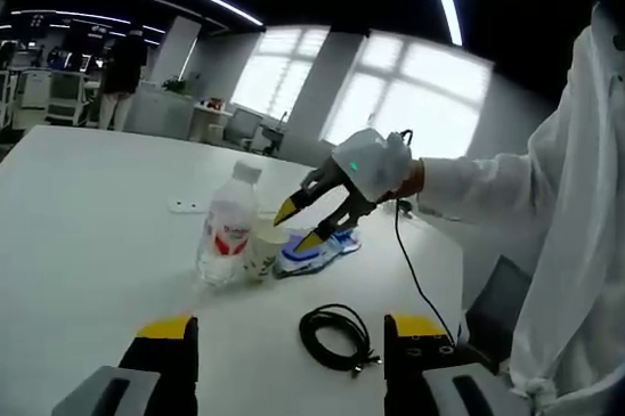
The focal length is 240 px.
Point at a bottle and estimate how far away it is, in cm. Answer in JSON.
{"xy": [232, 212], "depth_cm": 27.0}
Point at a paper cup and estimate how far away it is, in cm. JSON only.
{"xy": [267, 238], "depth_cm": 36.1}
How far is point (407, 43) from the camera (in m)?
2.170
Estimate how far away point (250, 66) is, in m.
3.957
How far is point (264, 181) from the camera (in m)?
0.865
